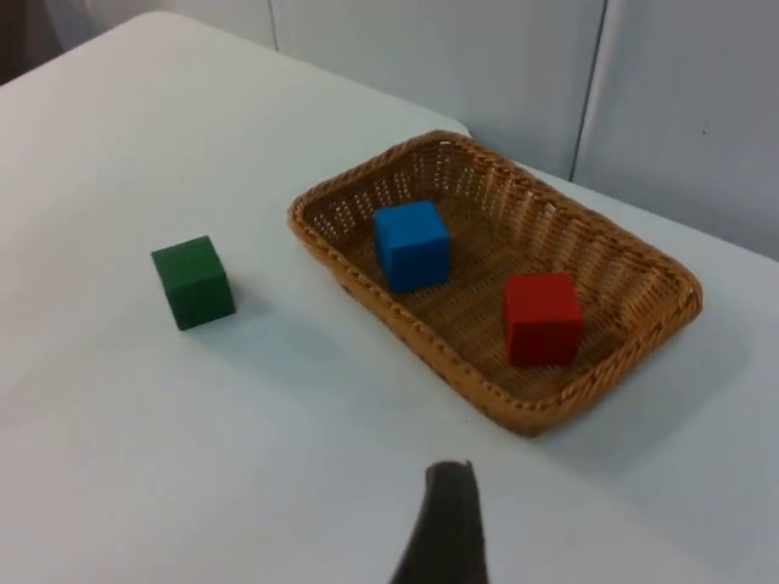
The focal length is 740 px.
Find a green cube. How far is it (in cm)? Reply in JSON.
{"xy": [192, 281], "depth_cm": 57.5}
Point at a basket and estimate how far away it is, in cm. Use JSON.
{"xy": [583, 402], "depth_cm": 47.3}
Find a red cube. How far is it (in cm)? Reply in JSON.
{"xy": [542, 320], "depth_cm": 52.1}
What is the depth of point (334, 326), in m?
0.607
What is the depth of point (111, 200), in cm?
72.5
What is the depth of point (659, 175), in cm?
69.9
